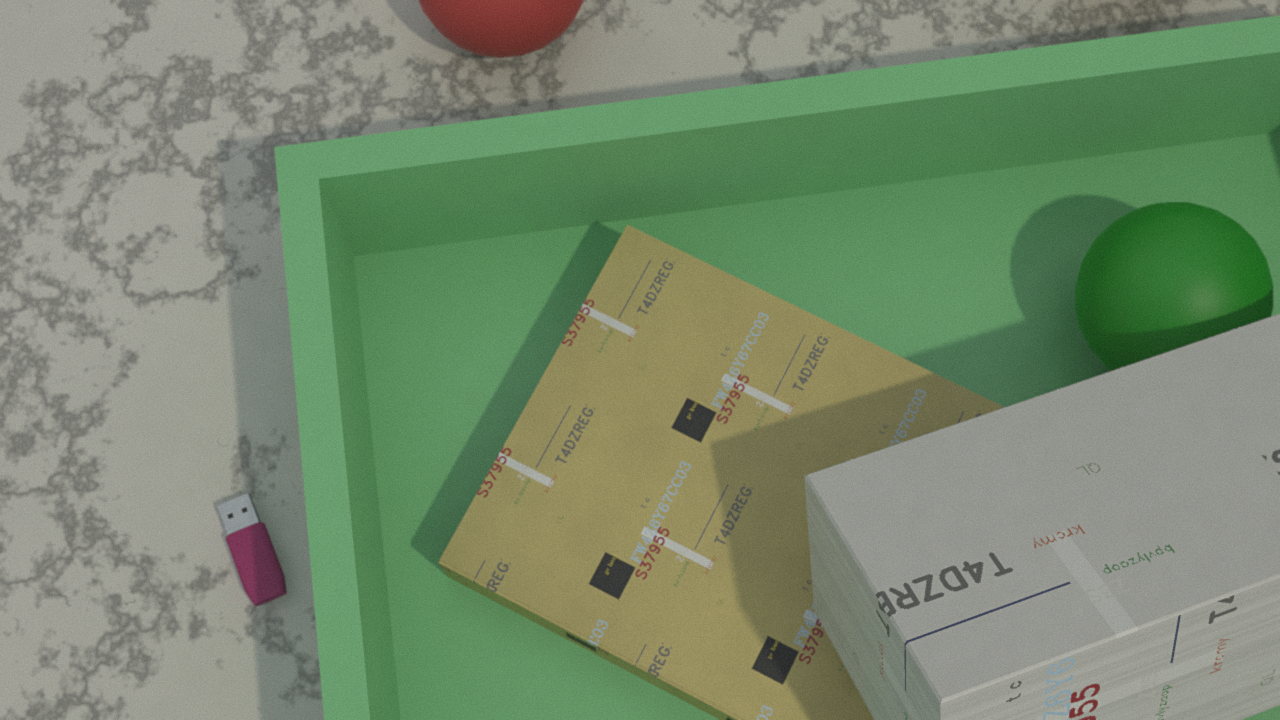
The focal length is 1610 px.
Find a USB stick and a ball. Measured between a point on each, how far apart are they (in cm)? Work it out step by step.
USB stick: at (252, 550), depth ≈ 57.0 cm
Ball: at (1169, 282), depth ≈ 53.9 cm
Gap in the image plane ≈ 32.7 cm
Depth gap = 57.0 − 53.9 = 3.1 cm
Distance = √(gap in the image plane² + depth gap²) = √(32.7² + 3.1²) = 32.8 cm
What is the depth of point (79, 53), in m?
0.636
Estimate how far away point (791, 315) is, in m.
0.572
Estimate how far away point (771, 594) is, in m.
0.543
